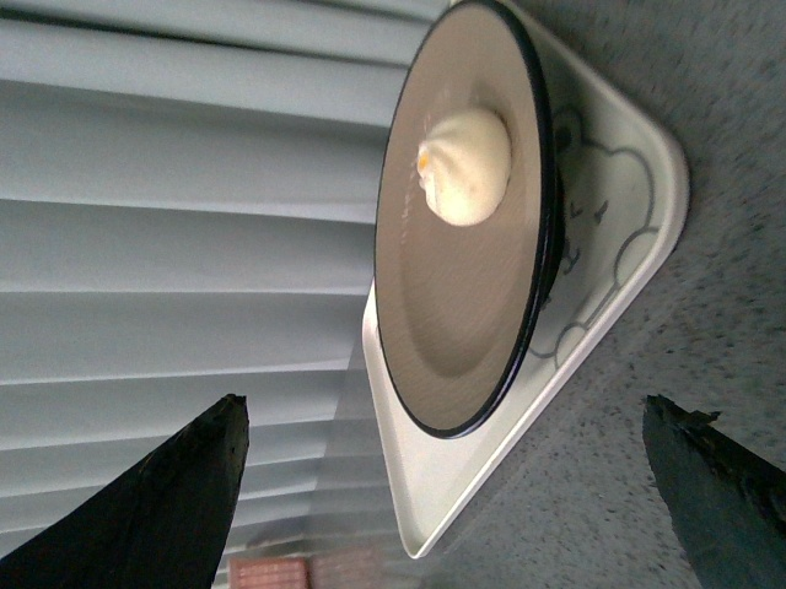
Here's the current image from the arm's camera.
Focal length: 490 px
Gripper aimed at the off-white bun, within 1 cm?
No.

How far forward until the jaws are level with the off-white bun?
15.2 cm.

